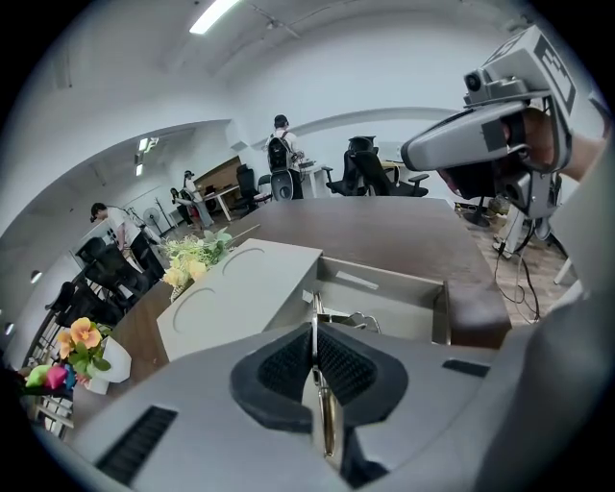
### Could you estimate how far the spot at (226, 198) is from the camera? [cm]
349.4 centimetres or so.

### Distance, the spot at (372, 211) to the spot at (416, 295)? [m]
roughly 0.311 metres

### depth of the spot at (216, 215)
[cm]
410.9 centimetres.

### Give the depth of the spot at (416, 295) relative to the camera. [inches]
About 6.0 inches.

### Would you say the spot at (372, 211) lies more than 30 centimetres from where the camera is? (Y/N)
Y

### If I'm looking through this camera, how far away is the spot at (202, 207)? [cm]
It's roughly 325.2 centimetres from the lens.

